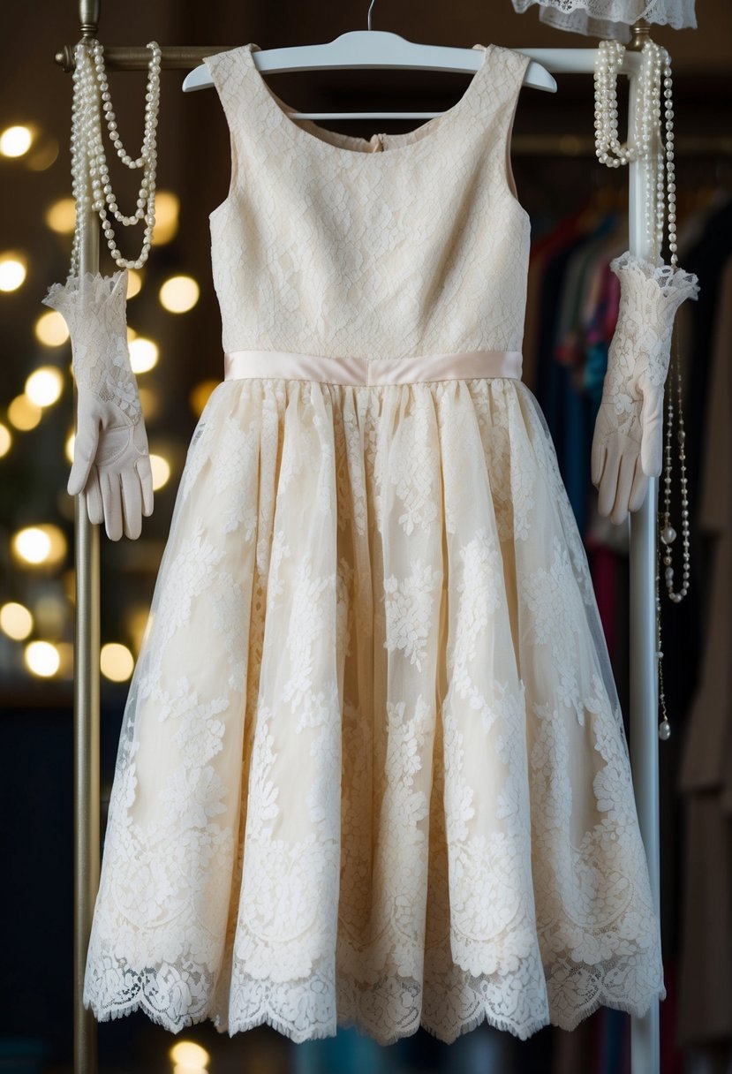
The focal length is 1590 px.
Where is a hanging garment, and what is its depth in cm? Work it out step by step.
Pixel: (369, 630)
Edge pixels: (369, 140), (384, 1043)
Size in pixels = sqrt((384 - 369)^2 + (1043 - 140)^2) = 903 px
True size: about 97.2 cm
Distance from the camera = focal length * true size / size in pixels = 1590 * 97.2 / 903 = 171.1 cm
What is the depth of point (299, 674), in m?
1.66
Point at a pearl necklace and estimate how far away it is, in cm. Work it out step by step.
Pixel: (653, 222)
Edge pixels: (648, 39), (670, 731)
Size in pixels = sqrt((670 - 648)^2 + (731 - 39)^2) = 692 px
True size: about 80.3 cm
Distance from the camera = focal length * true size / size in pixels = 1590 * 80.3 / 692 = 184.5 cm
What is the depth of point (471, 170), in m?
1.79
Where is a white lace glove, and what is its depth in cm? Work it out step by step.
Pixel: (636, 382)
Edge pixels: (614, 522), (652, 267)
Size in pixels = sqrt((652 - 614)^2 + (522 - 267)^2) = 258 px
True size: about 29.7 cm
Distance from the camera = focal length * true size / size in pixels = 1590 * 29.7 / 258 = 183.0 cm
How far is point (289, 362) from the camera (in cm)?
177.7
